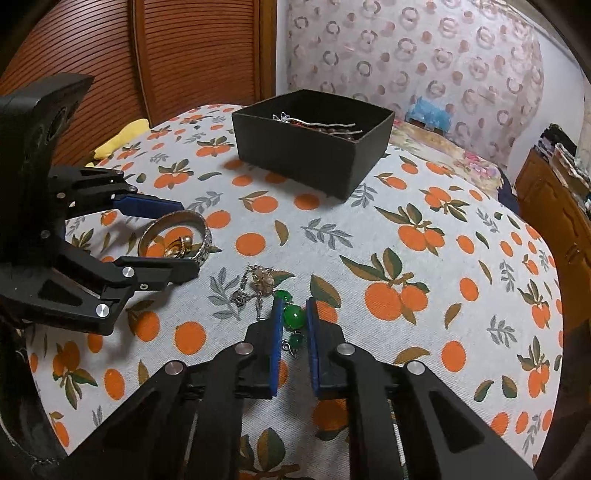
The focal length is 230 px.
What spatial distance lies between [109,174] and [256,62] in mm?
1329

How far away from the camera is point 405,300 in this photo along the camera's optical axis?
5.24 inches

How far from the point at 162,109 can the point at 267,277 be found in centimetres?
98.7

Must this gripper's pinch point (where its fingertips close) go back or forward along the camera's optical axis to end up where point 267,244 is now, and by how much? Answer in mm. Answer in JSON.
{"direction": "forward", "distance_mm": 32}

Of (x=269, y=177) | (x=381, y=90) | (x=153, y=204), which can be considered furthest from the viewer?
(x=381, y=90)

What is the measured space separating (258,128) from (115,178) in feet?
0.44

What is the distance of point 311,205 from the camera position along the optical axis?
18.6cm

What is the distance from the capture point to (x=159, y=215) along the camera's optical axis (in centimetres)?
15.9

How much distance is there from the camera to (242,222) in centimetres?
17.4

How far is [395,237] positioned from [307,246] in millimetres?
70

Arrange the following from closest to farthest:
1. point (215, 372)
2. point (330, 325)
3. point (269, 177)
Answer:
point (215, 372)
point (330, 325)
point (269, 177)

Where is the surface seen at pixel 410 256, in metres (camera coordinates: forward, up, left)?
(0.154, -0.006, -0.087)

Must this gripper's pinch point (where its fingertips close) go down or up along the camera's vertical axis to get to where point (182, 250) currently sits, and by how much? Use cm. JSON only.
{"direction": "up", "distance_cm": 3.5}

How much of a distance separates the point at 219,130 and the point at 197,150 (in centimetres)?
6.4

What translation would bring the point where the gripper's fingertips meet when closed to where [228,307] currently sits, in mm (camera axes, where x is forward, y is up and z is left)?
(2, 1, 41)

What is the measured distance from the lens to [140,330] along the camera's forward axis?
0.12 meters

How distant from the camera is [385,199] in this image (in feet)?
0.63

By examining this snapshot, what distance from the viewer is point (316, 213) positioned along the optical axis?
0.18m

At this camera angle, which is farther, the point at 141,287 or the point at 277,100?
the point at 277,100

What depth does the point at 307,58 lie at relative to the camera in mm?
1574

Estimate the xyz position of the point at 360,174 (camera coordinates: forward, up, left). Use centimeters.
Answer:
(18.8, 6.6, -5.8)

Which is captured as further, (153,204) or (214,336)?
(153,204)

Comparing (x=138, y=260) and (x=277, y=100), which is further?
(x=277, y=100)

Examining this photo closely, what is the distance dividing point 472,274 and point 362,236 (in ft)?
0.33

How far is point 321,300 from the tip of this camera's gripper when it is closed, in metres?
0.02

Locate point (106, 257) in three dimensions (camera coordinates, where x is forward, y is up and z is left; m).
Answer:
(0.151, -0.007, 0.167)

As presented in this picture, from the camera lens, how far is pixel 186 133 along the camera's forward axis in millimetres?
293
